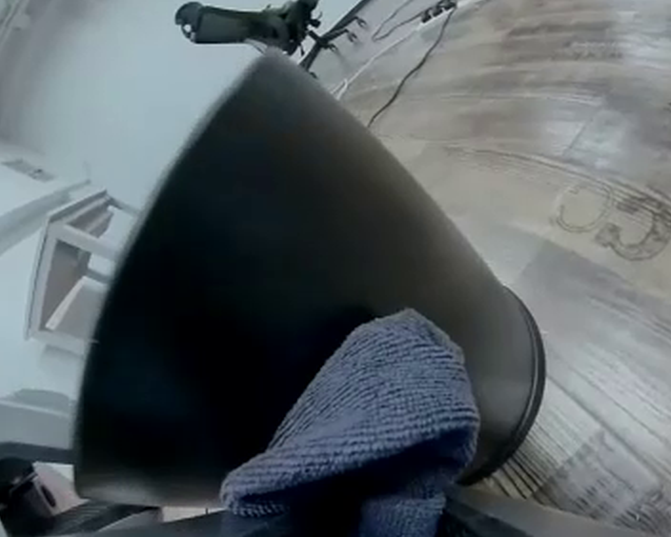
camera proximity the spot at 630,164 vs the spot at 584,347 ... the spot at 584,347
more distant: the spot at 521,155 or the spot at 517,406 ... the spot at 521,155
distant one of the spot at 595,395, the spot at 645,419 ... the spot at 595,395
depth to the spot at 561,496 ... 0.122 metres
